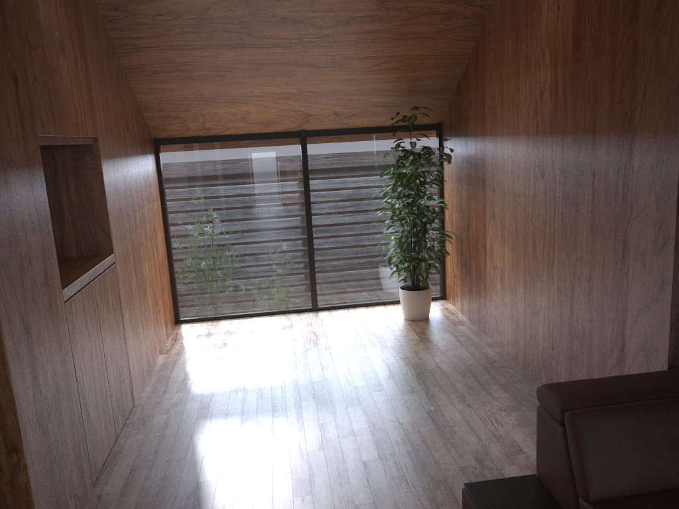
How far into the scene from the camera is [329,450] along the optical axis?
285cm

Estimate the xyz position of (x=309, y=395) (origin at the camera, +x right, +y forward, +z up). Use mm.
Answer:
(-235, 3476, -813)

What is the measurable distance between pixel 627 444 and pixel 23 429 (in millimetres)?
2014

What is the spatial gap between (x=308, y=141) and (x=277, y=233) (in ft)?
2.69

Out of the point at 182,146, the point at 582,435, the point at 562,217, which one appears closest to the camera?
the point at 582,435

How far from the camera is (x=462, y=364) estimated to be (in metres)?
3.80

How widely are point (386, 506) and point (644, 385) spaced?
110 cm

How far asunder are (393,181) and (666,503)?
126 inches

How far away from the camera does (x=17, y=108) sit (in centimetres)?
217

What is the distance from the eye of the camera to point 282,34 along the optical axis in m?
3.76

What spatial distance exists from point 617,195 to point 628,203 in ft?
0.30

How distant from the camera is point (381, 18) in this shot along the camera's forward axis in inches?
147

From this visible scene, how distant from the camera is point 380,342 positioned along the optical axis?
429 cm

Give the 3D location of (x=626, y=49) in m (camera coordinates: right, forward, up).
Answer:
(1.13, 2.39, 0.85)

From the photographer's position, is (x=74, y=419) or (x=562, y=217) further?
(x=562, y=217)

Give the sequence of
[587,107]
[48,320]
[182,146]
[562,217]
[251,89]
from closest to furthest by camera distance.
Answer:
[48,320], [587,107], [562,217], [251,89], [182,146]

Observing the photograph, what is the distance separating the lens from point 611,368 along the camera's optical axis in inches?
106

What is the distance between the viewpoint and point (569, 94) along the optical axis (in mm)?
2863

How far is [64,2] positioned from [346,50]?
5.88 feet

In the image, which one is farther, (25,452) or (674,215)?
(674,215)

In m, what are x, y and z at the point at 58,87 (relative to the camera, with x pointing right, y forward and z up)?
(-1.30, 2.62, 0.76)

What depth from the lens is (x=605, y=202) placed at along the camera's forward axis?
263 cm

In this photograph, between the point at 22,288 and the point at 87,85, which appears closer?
the point at 22,288
